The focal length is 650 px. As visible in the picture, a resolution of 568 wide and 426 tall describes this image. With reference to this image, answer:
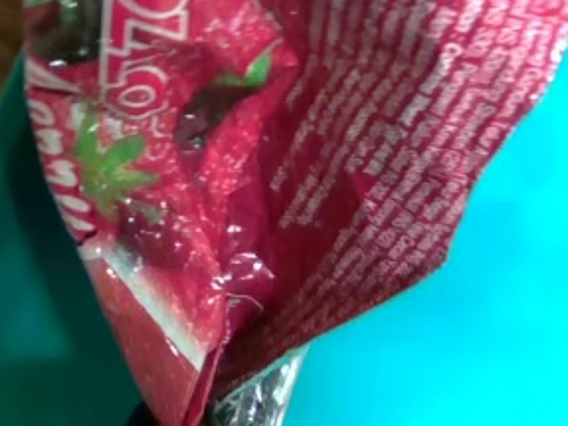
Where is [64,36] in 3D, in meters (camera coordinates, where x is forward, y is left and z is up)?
(0.074, 0.026, 0.021)

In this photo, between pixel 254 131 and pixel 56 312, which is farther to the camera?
pixel 56 312

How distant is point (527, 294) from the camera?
0.440 ft

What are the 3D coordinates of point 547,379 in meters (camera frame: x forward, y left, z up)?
(0.138, -0.051, -0.033)

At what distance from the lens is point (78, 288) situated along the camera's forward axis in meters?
0.105

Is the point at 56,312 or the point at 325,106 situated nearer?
the point at 325,106

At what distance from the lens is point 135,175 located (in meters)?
0.079

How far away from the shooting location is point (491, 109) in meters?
0.077

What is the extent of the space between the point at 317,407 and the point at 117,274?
5.7cm

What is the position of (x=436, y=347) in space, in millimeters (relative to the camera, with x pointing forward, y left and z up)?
(128, -28, -26)

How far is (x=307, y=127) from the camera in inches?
3.22

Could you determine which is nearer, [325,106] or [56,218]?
[325,106]

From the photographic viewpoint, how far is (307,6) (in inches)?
3.02

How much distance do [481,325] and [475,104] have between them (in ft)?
0.218

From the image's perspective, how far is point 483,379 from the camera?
13.3 cm

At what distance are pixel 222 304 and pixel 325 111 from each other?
0.092 feet

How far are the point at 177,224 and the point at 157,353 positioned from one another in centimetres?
1.6

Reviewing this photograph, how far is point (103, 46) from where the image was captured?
7.5 centimetres

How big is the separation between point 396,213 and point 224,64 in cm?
2.8

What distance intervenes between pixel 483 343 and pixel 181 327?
7.3 cm

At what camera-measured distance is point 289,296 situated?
8.9cm
